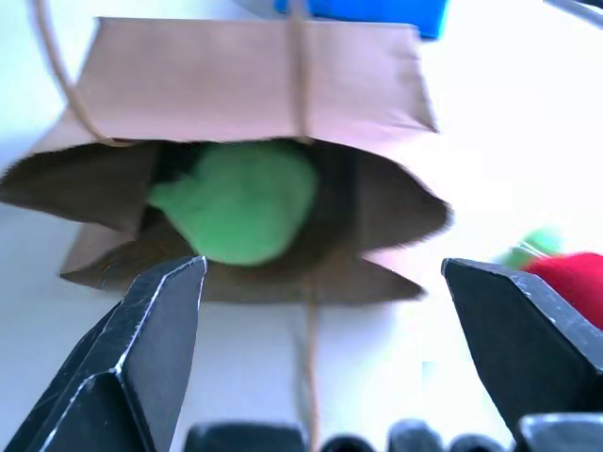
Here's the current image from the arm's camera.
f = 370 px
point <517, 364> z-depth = 2.9in
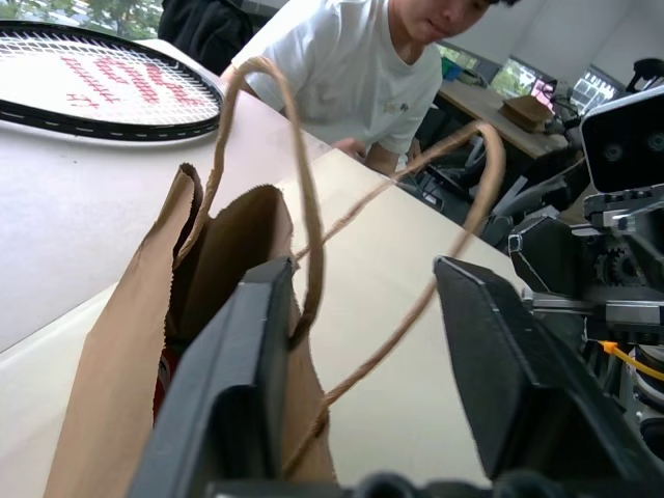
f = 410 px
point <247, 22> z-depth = 33.2in
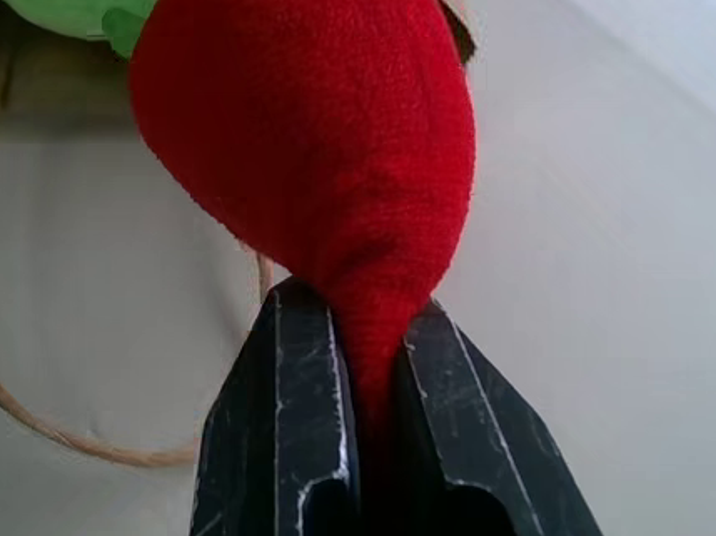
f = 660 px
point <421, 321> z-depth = 3.0in
